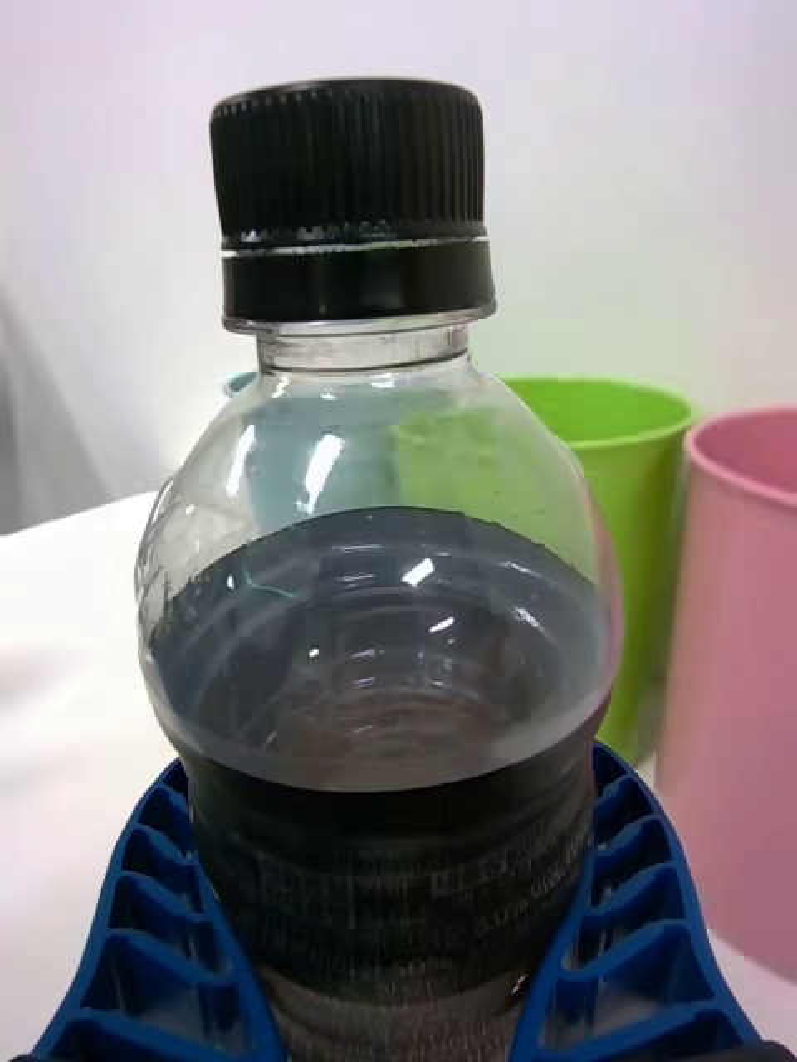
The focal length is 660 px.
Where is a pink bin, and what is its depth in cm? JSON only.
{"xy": [726, 769], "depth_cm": 27.3}
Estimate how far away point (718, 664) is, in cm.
26.4
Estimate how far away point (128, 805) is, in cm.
39.8
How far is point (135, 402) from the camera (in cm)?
91.0
